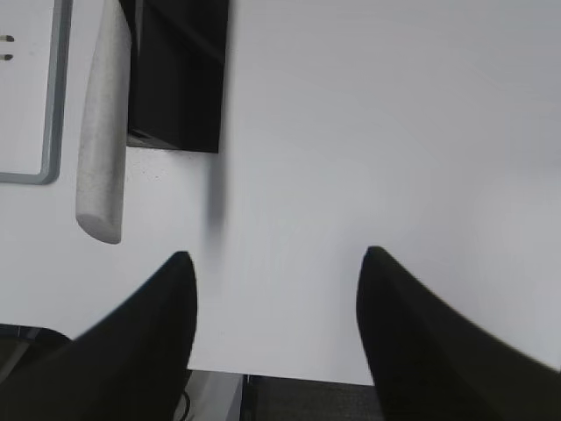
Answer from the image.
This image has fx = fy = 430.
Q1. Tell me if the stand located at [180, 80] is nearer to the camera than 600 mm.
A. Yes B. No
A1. A

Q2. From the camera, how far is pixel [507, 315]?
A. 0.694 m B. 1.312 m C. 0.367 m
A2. C

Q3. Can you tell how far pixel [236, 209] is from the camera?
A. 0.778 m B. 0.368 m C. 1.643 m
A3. B

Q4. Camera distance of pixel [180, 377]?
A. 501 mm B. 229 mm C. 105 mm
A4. C

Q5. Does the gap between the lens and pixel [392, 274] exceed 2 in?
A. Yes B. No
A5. A

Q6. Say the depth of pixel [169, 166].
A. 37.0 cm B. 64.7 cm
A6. A

